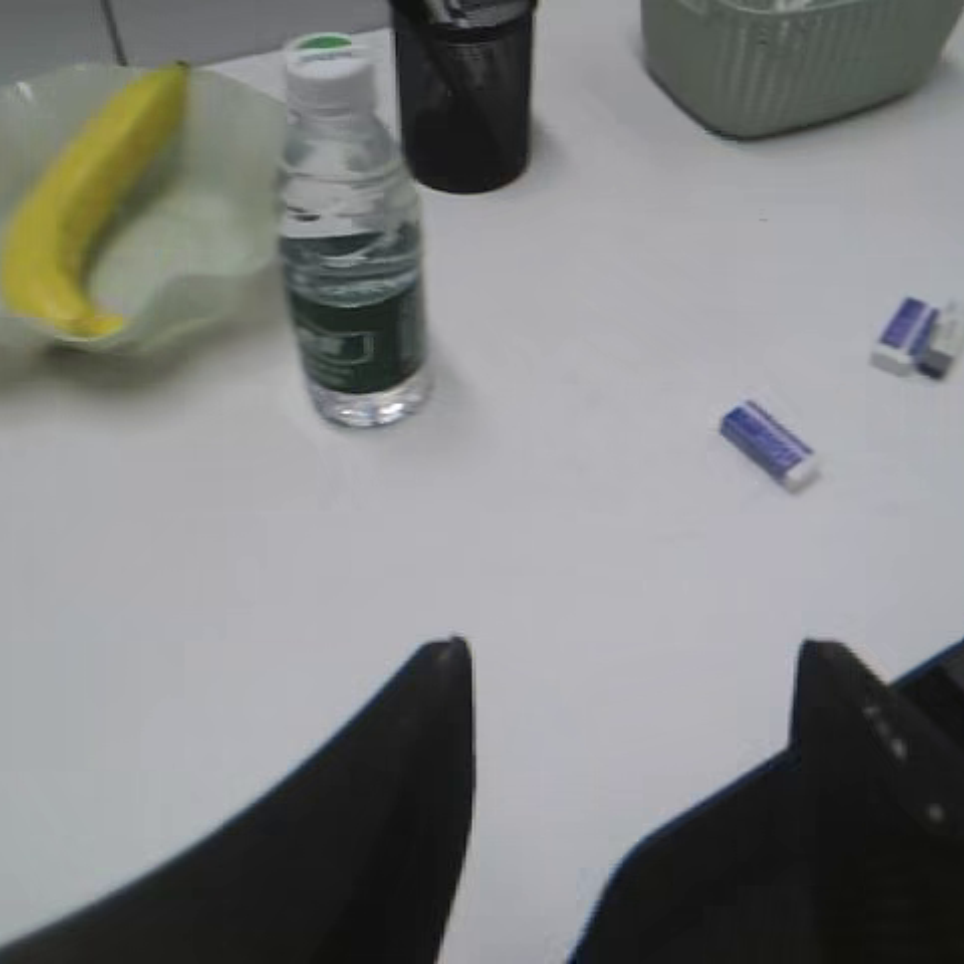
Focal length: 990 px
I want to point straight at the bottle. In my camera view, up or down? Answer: up
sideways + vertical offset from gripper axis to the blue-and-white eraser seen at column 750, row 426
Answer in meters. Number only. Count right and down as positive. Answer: 0.062, 0.084
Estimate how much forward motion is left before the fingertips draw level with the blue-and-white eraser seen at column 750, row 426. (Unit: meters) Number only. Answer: 0.342
